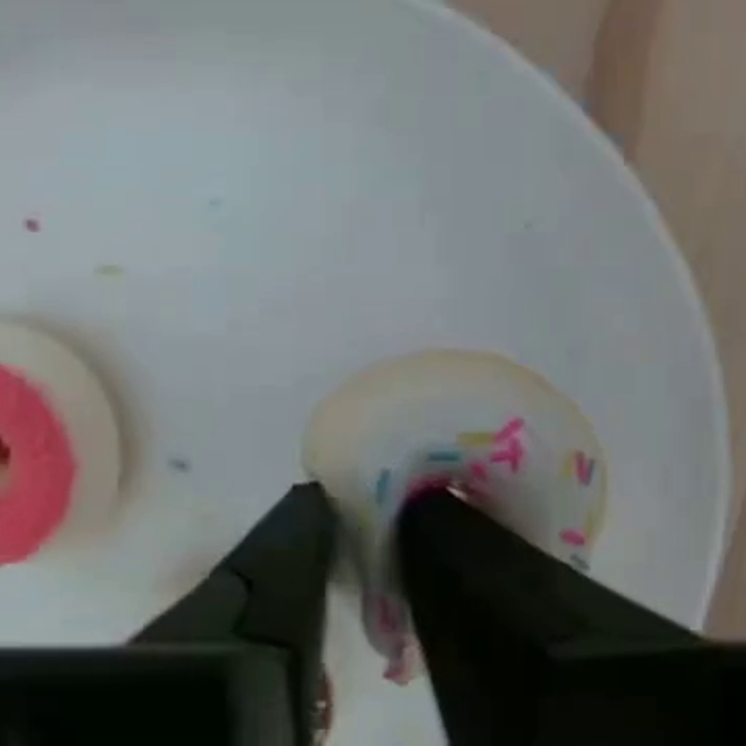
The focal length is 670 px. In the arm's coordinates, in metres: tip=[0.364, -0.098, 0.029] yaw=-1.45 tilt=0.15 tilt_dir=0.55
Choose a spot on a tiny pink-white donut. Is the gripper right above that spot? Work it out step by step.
Tiny pink-white donut: at (500, 444)
Where the gripper would land: (359, 496)
Gap right in the image ≈ 0.020 m
Gap up in the image ≈ 0.011 m
Image right, in the arm's axes = (cos(yaw), sin(yaw)) = (cos(-1.45), sin(-1.45)) = (0.121, -0.993)
Image up, in the arm's axes = (-sin(yaw), cos(yaw)) = (0.993, 0.121)
Move = gap right · image right + gap up · image up = 0.020 · (0.121, -0.993) + 0.011 · (0.993, 0.121) = (0.013, -0.019) m
Target = tip + move = (0.364, -0.098) + (0.013, -0.019) = (0.377, -0.117) m
Length of the move = √(0.013² + (-0.019)²) = 0.023 m
Lined up (within 0.02 m)? 0.023 ≥ 0.02, so no
